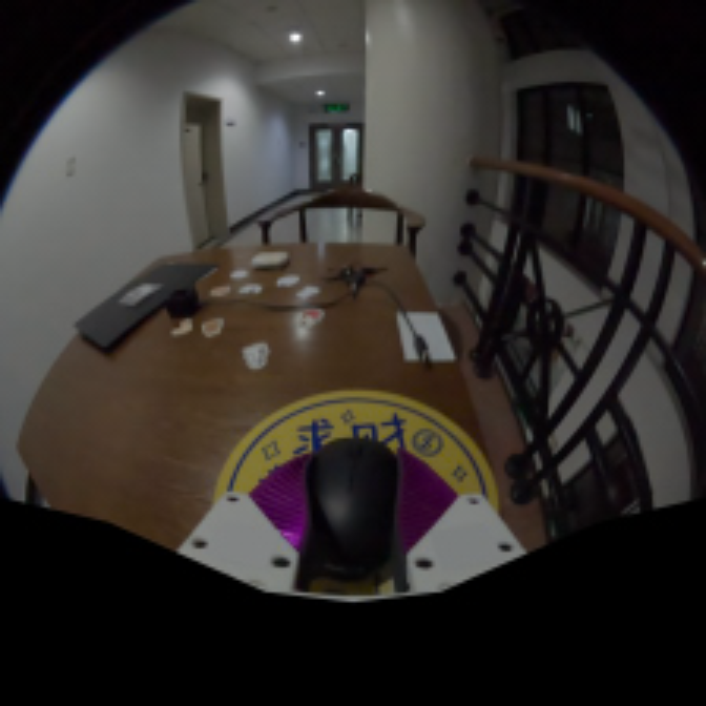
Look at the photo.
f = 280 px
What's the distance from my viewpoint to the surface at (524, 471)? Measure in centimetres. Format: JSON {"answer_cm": 72.0}
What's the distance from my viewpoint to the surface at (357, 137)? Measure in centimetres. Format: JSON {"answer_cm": 491.9}
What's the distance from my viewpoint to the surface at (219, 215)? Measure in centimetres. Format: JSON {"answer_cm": 310.7}
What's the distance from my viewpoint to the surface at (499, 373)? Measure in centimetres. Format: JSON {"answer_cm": 113.8}
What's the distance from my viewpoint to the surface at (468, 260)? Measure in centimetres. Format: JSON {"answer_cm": 143.8}
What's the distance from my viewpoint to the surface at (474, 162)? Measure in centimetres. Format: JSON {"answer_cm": 102.3}
